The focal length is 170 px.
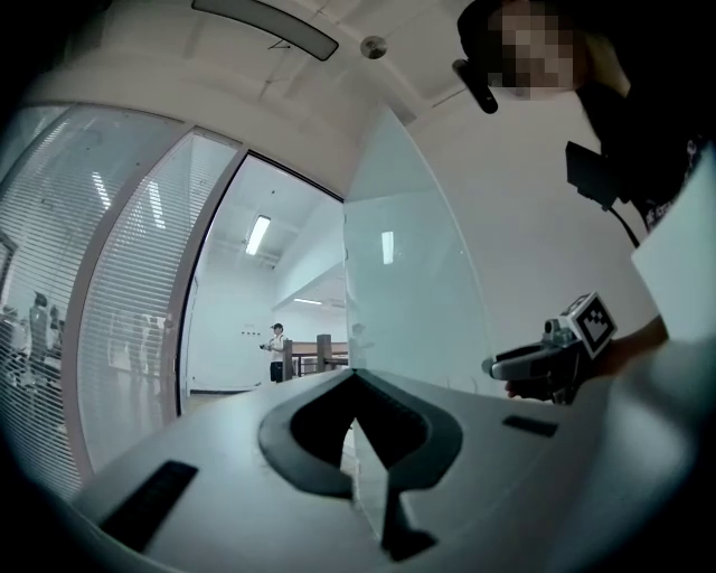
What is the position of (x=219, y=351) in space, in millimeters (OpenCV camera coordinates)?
(-2939, 1453, 2916)

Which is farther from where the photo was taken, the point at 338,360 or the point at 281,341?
the point at 281,341

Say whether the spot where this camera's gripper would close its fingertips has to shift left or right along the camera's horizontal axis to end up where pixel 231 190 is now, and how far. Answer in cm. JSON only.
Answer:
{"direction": "left", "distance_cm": 219.0}

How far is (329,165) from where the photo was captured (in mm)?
1411

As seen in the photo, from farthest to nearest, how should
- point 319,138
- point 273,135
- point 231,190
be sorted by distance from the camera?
point 231,190
point 319,138
point 273,135

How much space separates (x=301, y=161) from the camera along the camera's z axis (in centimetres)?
115.6

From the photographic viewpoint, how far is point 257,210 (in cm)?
286.7

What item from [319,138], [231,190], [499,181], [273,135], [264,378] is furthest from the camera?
[264,378]

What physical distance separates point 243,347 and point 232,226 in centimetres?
267.5

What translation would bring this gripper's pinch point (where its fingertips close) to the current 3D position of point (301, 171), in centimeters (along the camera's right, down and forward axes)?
(-43.0, -92.3, 101.6)

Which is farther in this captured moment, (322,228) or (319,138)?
(322,228)

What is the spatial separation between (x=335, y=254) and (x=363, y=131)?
1.858 meters

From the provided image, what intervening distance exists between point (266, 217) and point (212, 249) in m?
2.245

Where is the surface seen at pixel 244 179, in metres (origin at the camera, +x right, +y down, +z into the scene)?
(-1.874, -1.763, 2.256)

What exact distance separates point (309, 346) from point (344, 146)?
3549 mm

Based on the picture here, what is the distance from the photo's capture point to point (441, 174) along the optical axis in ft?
2.944

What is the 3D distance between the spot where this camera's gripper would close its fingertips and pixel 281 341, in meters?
3.560

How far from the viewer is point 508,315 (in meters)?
0.567

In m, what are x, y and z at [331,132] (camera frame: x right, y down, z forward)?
(-0.313, -1.930, 1.703)

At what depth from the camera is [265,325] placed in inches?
150.63

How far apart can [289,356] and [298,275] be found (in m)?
1.544

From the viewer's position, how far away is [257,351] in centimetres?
351.0

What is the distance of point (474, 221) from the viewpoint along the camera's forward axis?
72.7 cm

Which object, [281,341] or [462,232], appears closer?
[462,232]

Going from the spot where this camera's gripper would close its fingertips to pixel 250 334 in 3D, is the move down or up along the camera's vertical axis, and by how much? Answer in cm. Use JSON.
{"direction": "down", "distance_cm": 110.6}

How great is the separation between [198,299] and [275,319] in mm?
1878

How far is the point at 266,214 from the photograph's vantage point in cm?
299.1
